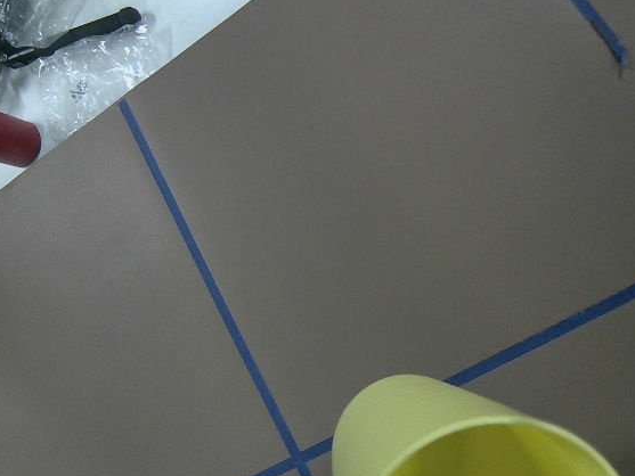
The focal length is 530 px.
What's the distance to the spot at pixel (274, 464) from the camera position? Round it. 0.47m
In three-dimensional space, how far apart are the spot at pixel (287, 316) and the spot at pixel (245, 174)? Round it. 0.14m
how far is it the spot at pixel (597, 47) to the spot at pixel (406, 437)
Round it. 0.39m
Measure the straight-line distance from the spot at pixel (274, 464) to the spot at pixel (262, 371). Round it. 0.08m
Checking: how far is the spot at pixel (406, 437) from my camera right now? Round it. 0.15m
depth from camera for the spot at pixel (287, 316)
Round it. 0.48m
